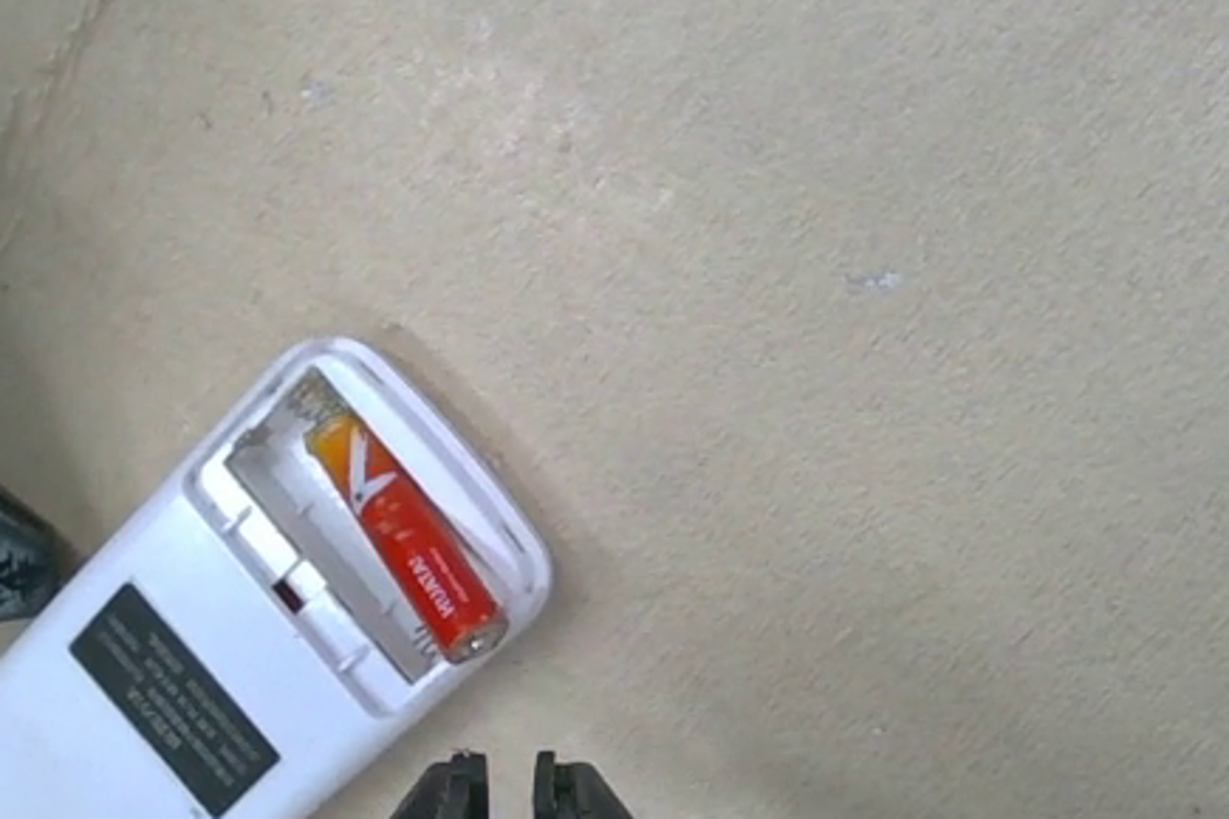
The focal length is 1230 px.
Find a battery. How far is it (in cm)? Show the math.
Position in the image: (419, 546)
Opposite edges: (309, 379), (485, 652)
Apparent span = √((485 − 309)² + (652 − 379)²) = 325 px
Physical span ≈ 4.8 cm
Depth = focal length × physical span / apparent span = 1230 × 4.8 / 325 = 18.2 cm
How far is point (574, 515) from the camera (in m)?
0.188
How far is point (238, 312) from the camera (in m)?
0.199
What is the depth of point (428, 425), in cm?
18.0
